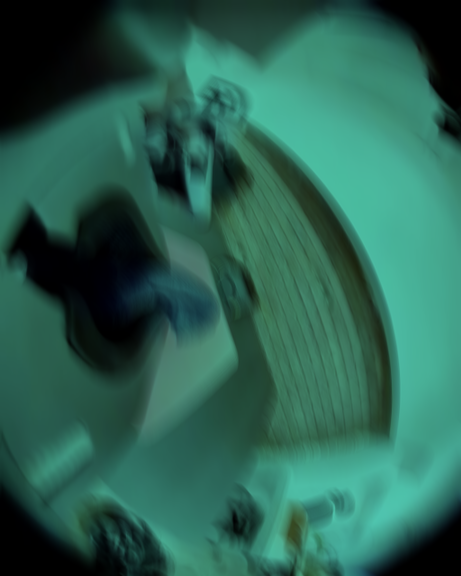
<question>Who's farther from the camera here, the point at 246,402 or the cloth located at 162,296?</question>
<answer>The point at 246,402</answer>
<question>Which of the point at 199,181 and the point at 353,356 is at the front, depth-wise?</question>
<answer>The point at 199,181</answer>
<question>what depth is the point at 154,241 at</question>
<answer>72 millimetres</answer>
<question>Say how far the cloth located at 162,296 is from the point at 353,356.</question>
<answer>905 millimetres</answer>
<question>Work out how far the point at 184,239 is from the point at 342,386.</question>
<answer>1076 millimetres</answer>
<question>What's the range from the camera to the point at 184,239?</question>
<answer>455 millimetres</answer>
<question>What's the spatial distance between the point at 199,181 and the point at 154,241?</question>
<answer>118 millimetres</answer>
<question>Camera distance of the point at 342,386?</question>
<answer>544 millimetres</answer>
